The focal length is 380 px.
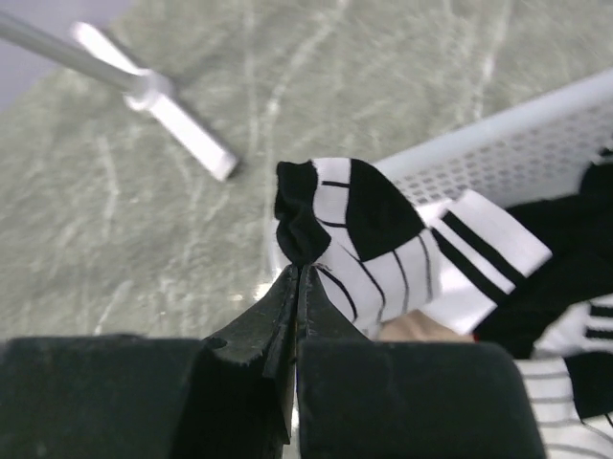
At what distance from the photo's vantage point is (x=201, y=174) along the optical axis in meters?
0.462

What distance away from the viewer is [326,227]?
0.167 m

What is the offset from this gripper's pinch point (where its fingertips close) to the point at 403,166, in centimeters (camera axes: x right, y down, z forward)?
(6.7, -6.0, 10.7)

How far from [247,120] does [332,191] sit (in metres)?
0.301

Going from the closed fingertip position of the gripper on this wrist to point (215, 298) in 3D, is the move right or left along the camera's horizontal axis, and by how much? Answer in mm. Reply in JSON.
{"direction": "left", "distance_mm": 108}

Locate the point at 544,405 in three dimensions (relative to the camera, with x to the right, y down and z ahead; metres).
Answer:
(0.165, 0.128, 0.266)

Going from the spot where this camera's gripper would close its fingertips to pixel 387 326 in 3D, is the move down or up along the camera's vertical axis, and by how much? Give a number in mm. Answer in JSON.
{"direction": "down", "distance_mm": 67}

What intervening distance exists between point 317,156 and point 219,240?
0.151 m

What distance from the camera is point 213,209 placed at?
0.449m

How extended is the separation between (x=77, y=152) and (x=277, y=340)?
0.619m

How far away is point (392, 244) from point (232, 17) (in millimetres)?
418

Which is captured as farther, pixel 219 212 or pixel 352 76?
pixel 219 212

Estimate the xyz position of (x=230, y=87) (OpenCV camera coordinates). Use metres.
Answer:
(-0.102, -0.171, 0.457)

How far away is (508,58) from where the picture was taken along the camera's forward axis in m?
0.332

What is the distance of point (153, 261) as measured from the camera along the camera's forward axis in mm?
480

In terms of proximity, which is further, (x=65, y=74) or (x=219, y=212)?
(x=65, y=74)

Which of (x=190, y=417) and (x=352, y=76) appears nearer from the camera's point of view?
(x=190, y=417)

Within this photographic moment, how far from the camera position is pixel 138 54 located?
0.533 m

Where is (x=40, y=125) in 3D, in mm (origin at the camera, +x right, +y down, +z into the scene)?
(-450, -168, 614)

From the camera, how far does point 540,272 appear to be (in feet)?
0.839

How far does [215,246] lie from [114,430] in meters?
0.425

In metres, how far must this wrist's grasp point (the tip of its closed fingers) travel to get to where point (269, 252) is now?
0.266

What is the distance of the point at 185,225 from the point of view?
0.465m

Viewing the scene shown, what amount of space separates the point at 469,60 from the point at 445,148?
0.155 m

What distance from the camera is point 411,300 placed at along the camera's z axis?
0.644ft

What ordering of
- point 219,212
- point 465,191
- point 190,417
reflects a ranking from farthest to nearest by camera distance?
point 219,212 → point 465,191 → point 190,417

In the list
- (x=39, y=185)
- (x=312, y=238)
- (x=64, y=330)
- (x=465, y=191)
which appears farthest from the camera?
(x=39, y=185)
